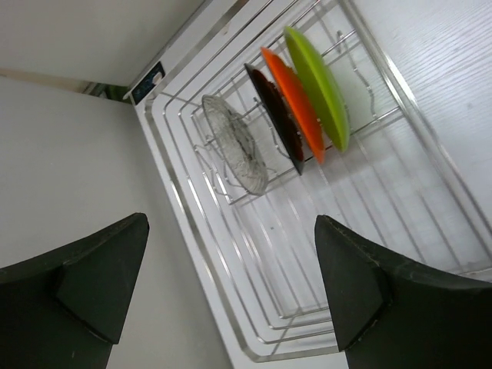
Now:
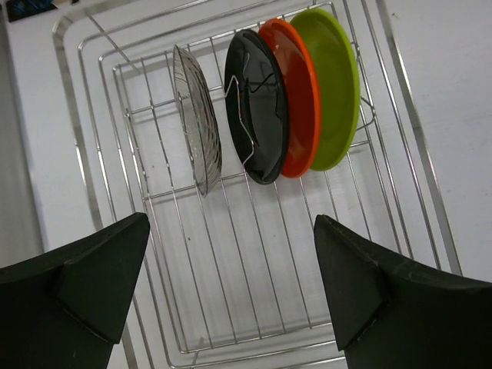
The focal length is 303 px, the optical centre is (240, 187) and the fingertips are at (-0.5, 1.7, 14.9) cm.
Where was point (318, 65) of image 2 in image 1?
[301, 75]
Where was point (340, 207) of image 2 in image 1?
[387, 178]
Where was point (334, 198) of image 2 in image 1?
[379, 171]
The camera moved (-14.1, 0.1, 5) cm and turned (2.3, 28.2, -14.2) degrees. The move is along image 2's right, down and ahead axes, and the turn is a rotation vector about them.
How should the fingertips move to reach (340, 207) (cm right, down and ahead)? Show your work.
Same point in image 1: (387, 178)
Lens distortion: small
With the camera's turn undone = (387, 178) rotated by (-2.3, -28.2, 14.2) degrees = (226, 206)
Disparity in x = 226 - 340 = -114 px
Pixels from centre = 226 - 240 = -14 px
Depth = (focal length * move right - pixels from centre * move ahead) / disparity = (303 * (-14.1) - (-14) * 5) / (-114) = (-4272.3 - (-70)) / (-114) = -4202.3 / (-114) = 36.9 cm
Right of the camera ≈ 12.3 cm
Down from the camera ≈ 2.5 cm
Offset = (right, down, depth) - fingertips = (12.3, 2.5, 36.9) - (-0.5, 1.7, 14.9) = (12.8, 0.8, 22.0) cm
If I closed now, would that point be between the fingertips? no
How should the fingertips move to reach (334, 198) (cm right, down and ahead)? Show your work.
Same point in image 1: (379, 171)
Lens distortion: small
With the camera's turn undone = (379, 171) rotated by (-2.3, -28.2, 14.2) degrees = (221, 198)
Disparity in x = 221 - 334 = -113 px
Pixels from centre = 221 - 240 = -19 px
Depth = (focal length * move right - pixels from centre * move ahead) / disparity = (303 * (-14.1) - (-19) * 5) / (-113) = (-4272.3 - (-95)) / (-113) = -4177.3 / (-113) = 37.0 cm
Right of the camera = (x - centre x) * depth / focal length = (334 - 240) * 37.0 / 303 = 11.5 cm
Down from the camera = (y - centre y) * depth / focal length = (198 - 187) * 37.0 / 303 = 1.3 cm
Offset = (right, down, depth) - fingertips = (11.5, 1.3, 37.0) - (-0.5, 1.7, 14.9) = (12.0, -0.4, 22.1) cm
If I closed now, would that point be between the fingertips? no
